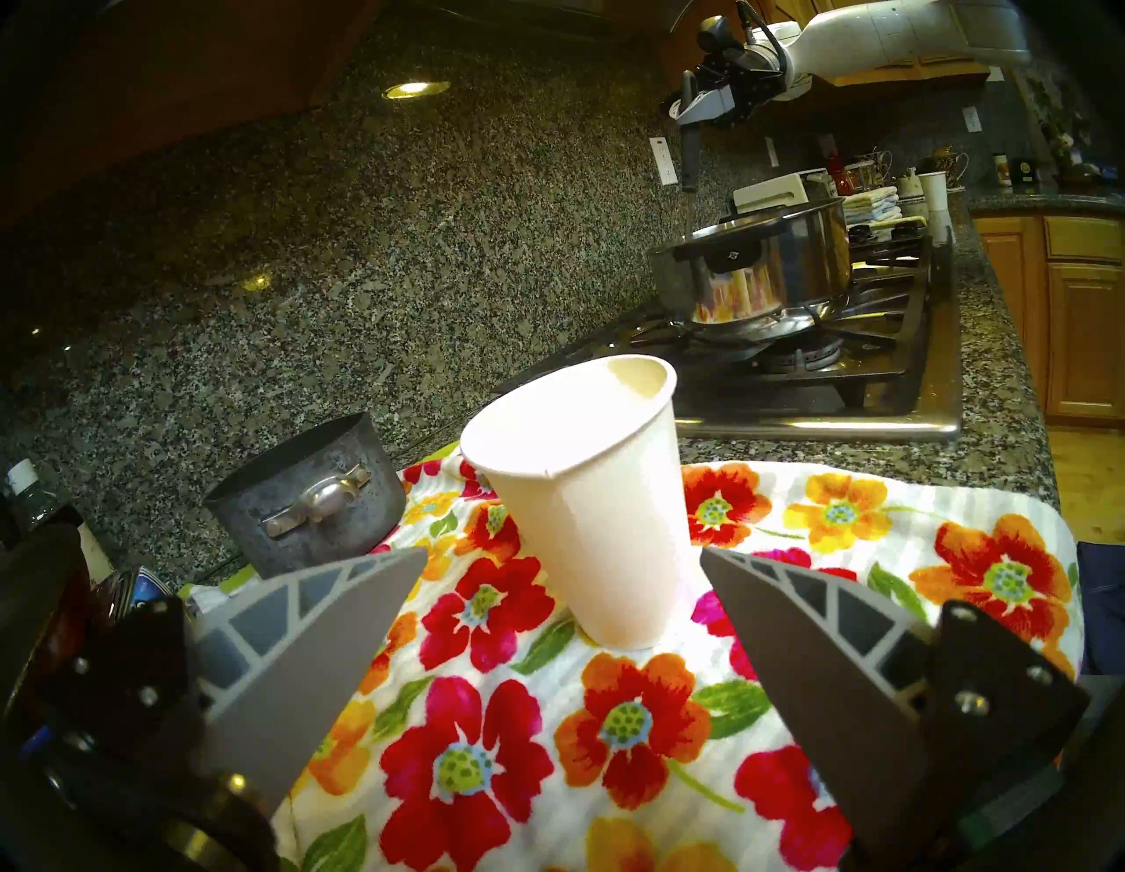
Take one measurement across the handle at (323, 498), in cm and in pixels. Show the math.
Actual span ≈ 8.6 cm
Edges: (265, 530), (370, 474)
Apparent span = √((370 − 265)² + (530 − 474)²) = 119 px
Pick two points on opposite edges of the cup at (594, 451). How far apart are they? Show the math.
Actual span ≈ 10.6 cm
Edges: (545, 375), (679, 582)
Apparent span = √((679 − 545)² + (582 − 375)²) = 247 px
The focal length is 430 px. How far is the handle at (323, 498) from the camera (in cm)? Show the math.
Depth = focal length × actual span ÷ apparent span = 430 × 8.6 ÷ 119 = 31.1 cm
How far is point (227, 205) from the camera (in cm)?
40.8
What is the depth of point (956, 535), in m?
0.159
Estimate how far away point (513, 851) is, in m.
0.117
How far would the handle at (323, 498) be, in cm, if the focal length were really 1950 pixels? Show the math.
Depth = focal length × actual span ÷ apparent span = 1950 × 8.6 ÷ 119 = 140.9 cm
